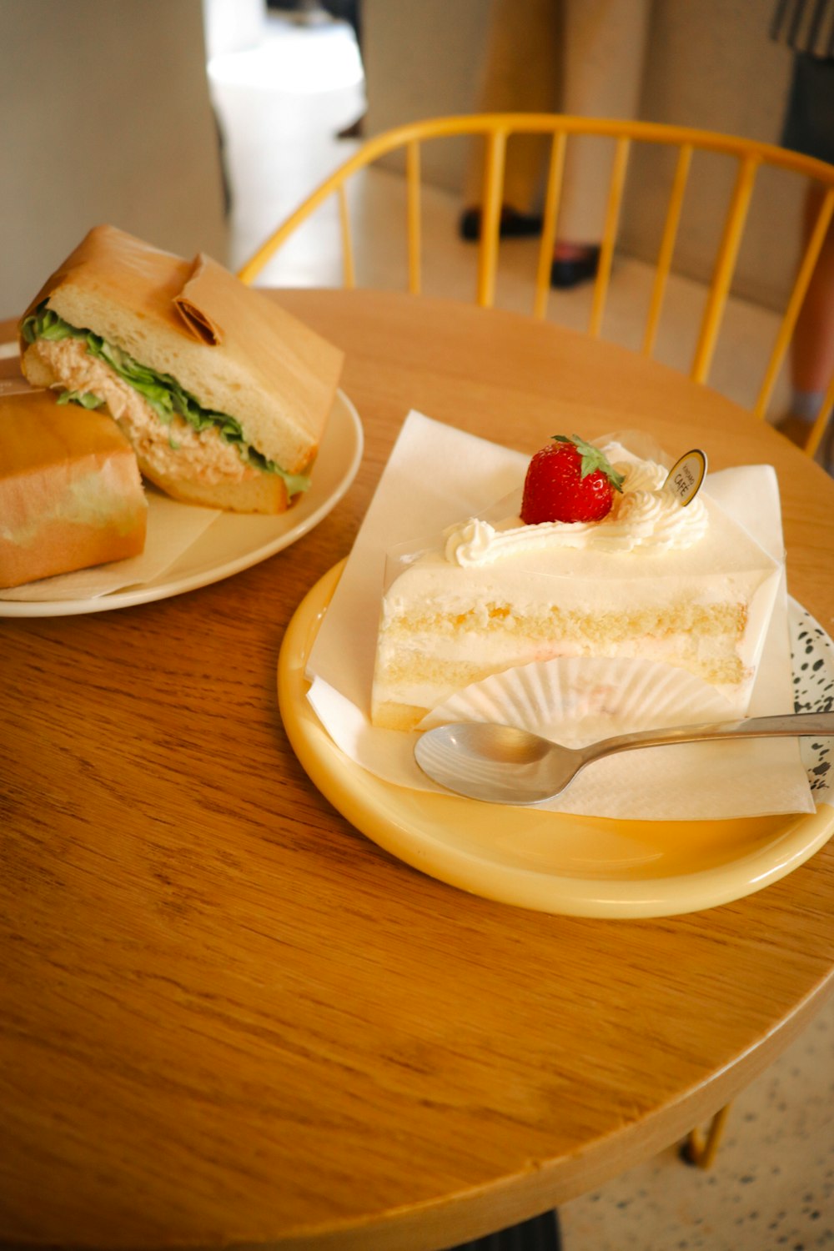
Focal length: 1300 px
In the real world, how long is the pleated paper cake liner?
Answer: About 10.1 cm
will need to grip the red strawberry, how wide is it
Answer: About 3.0 cm
I need the actual distance from the red strawberry at pixel <569, 483> to the whipped cream swirl at pixel <611, 533>, not the on-screen one.
Answer: About 2.2 cm
Tell me how far into the scene the pleated paper cake liner sits, measured from the camera.
Answer: About 43.1 cm
How long do you think the whipped cream swirl at pixel <611, 533> is?
Answer: About 8.8 cm
Work out how far the red strawberry is from the camera's viewpoint.
Answer: About 43.2 cm
What is the length of the sandwich half at pixel <185, 370> at its widest or tallest, whichever is longer?
Answer: About 13.1 cm
